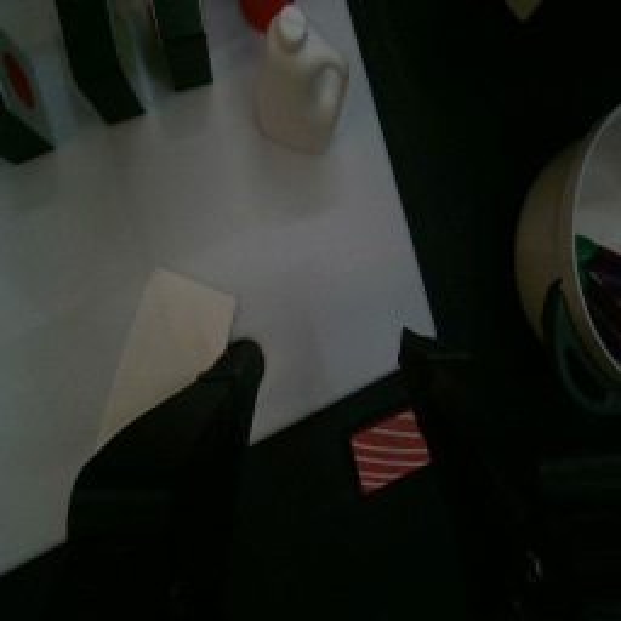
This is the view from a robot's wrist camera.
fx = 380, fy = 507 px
Along the viewing direction, how far away is the white card near (173, 340) in meters? Reply in plain English.

The camera sees the white card near (173, 340) at a depth of 0.194 m.

Camera-to-pixel (297, 525) range in meters? Reply in plain English.

Pixel (297, 525) sits 0.202 m from the camera.

is pixel (141, 406) behind pixel (365, 103) depth-wise
(Y/N)

N.

